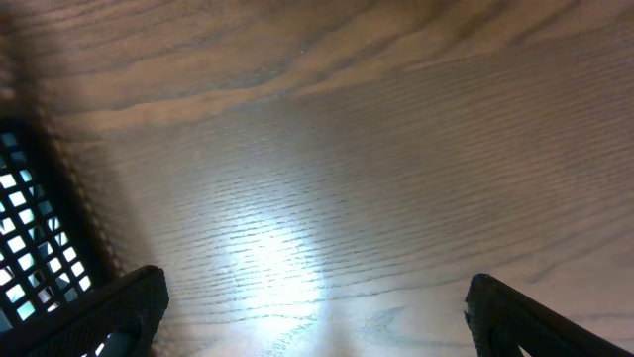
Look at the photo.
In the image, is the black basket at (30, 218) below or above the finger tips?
above
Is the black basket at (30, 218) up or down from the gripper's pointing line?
down
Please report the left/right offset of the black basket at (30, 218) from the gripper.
left by 19.1cm
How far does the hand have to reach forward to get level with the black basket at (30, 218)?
approximately 10.9cm
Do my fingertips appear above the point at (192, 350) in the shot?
yes
